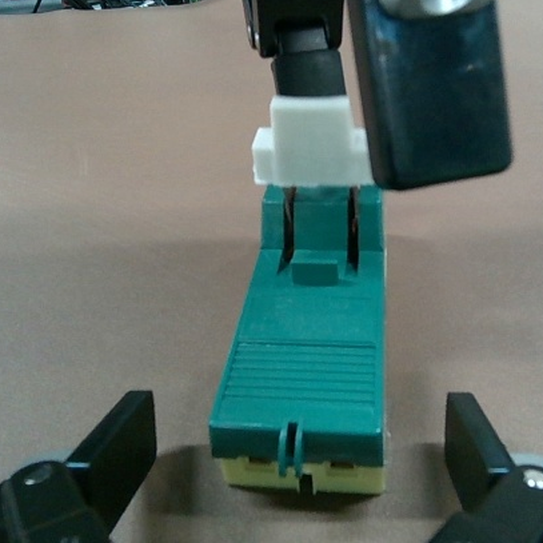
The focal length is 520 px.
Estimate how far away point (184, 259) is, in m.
0.227
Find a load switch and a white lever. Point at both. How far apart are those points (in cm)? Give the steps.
Load switch: pixel (302, 356), depth ≈ 13.9 cm
White lever: pixel (308, 146), depth ≈ 16.6 cm
Gap across the image ≈ 6.1 cm
Depth gap = 16.6 − 13.9 = 2.7 cm
Distance = √(gap across the image² + depth gap²) = √(6.1² + 2.7²) = 6.7 cm
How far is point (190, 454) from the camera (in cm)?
15.0
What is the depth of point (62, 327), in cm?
19.6
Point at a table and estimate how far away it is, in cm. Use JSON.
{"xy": [62, 236], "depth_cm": 24.6}
